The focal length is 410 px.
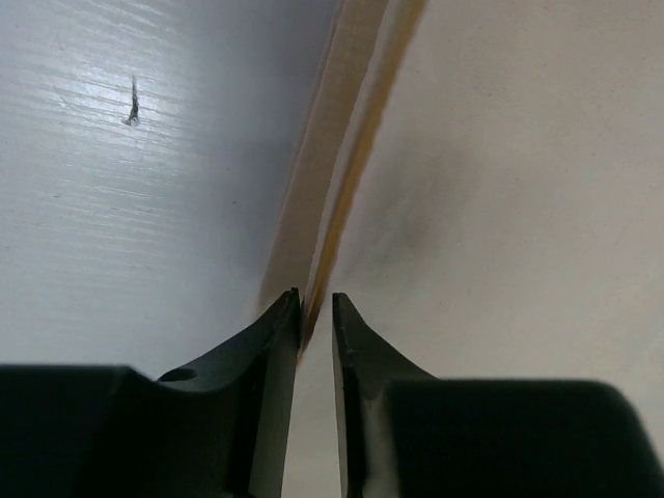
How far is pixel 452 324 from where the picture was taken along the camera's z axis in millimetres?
199

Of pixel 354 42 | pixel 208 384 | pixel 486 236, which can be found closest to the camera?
pixel 208 384

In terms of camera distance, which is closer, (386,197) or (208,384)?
(208,384)

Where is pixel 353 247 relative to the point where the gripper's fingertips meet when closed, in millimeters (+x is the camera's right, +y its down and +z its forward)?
(15, -19, 12)

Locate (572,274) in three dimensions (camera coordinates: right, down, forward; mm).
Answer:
(117, 11, 195)

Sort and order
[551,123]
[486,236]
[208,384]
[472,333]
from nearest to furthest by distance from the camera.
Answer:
[208,384] < [551,123] < [486,236] < [472,333]

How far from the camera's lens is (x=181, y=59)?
0.370 feet

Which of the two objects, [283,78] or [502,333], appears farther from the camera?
[502,333]

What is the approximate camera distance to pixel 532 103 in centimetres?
14.0

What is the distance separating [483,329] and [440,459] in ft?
0.63

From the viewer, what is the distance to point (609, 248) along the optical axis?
190mm

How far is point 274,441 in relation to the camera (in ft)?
0.29

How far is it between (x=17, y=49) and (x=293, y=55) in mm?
72

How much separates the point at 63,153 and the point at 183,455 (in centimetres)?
11.3

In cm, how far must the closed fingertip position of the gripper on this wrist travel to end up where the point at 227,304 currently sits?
4.0

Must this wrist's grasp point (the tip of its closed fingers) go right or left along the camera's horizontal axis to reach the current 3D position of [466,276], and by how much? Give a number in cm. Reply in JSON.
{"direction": "right", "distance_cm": 6.7}

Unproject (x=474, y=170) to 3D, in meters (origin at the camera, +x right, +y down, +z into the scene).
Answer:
(0.054, -0.030, 0.151)

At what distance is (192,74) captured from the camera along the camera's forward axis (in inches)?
4.54

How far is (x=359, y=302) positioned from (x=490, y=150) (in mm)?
81

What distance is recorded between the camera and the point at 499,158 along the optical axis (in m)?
0.15

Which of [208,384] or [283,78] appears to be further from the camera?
[283,78]

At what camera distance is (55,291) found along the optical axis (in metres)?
0.15

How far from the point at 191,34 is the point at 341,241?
0.09 metres

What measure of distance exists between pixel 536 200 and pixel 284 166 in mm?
104

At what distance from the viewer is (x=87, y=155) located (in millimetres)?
123

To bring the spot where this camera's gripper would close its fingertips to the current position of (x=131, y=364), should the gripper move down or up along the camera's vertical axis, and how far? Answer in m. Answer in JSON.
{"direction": "down", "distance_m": 0.032}

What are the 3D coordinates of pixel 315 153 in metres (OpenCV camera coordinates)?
(-0.005, -0.033, 0.136)
